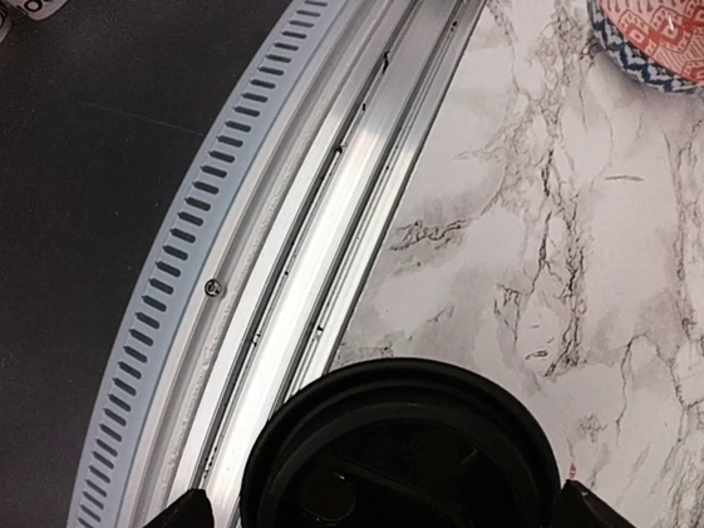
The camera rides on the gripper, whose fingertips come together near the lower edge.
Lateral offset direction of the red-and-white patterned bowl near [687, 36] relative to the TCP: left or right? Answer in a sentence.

With the gripper as reference, the red-and-white patterned bowl sits to the right.

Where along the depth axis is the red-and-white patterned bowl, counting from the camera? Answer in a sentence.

From the viewpoint of this photo, the red-and-white patterned bowl is 22.0 cm away.

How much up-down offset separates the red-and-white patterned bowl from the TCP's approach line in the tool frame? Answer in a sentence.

Relative to where the jaws point in the wrist view, the red-and-white patterned bowl is 16.3 cm up.

